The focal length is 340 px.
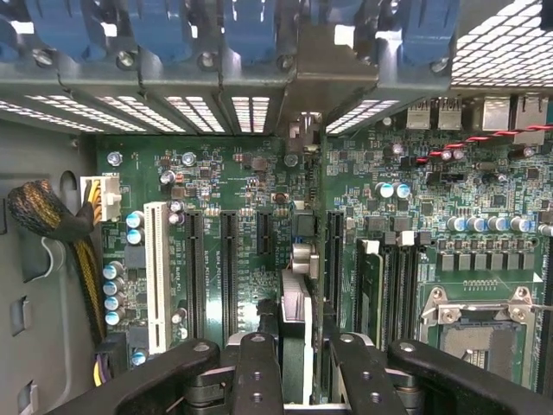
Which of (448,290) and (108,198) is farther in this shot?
(448,290)

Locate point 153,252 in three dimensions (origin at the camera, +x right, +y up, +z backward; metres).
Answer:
(-0.068, -0.023, -0.188)

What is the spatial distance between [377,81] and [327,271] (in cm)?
13.4

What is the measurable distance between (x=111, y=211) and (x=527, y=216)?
24.7 cm

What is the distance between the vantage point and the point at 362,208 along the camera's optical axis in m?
0.20

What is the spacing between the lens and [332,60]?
8.6cm

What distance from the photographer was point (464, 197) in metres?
0.21

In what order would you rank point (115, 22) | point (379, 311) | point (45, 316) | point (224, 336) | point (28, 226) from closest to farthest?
point (115, 22) → point (28, 226) → point (45, 316) → point (379, 311) → point (224, 336)

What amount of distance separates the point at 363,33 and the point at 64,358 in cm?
19.7

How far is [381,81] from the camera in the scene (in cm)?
9.1

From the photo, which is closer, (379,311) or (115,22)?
(115,22)

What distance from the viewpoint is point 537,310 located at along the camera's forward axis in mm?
216

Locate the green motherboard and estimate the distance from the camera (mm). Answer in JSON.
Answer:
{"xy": [416, 215], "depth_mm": 206}

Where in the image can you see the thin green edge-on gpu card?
(295, 324)

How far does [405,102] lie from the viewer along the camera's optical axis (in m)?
0.11

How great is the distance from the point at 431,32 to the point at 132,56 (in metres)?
0.07

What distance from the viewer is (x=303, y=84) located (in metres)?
0.09

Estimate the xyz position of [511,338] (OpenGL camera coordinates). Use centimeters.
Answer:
(15.2, -8.1, -21.6)

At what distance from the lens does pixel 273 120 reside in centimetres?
14.7
